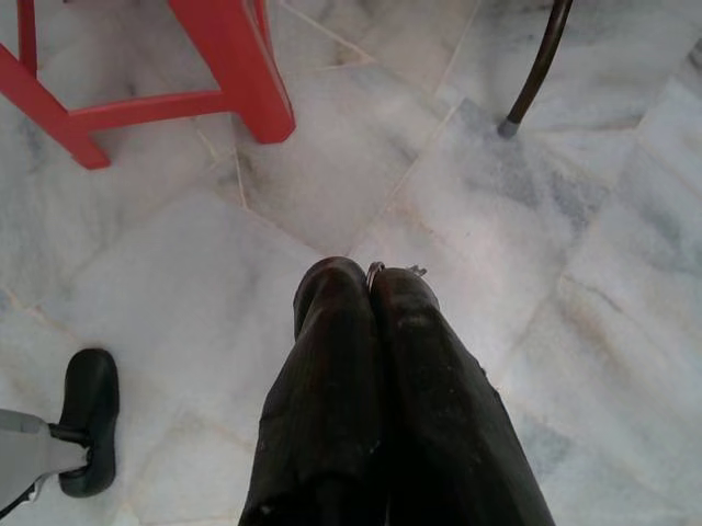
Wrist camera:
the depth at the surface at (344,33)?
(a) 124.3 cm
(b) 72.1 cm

(b)

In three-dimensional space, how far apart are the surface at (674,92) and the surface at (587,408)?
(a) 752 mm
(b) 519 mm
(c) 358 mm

(b)

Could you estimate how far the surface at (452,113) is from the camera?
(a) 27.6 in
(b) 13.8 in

(a)

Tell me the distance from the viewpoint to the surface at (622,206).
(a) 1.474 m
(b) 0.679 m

(b)

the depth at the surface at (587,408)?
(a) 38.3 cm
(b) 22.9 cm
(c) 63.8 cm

(c)

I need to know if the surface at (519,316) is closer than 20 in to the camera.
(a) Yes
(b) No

(b)

